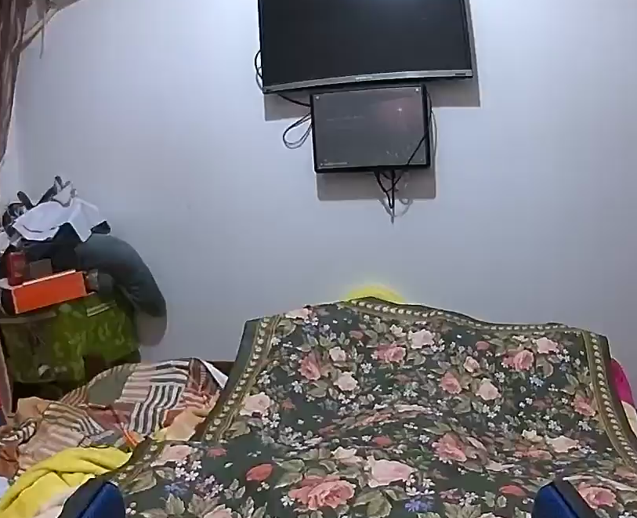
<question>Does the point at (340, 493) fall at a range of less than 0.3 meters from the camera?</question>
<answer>No</answer>
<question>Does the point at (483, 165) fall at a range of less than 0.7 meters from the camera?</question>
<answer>No</answer>
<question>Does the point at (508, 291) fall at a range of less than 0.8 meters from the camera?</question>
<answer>No</answer>
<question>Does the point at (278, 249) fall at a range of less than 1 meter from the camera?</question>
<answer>No</answer>
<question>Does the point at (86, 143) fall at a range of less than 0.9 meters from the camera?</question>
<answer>No</answer>
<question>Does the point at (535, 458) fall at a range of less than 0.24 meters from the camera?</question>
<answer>No</answer>
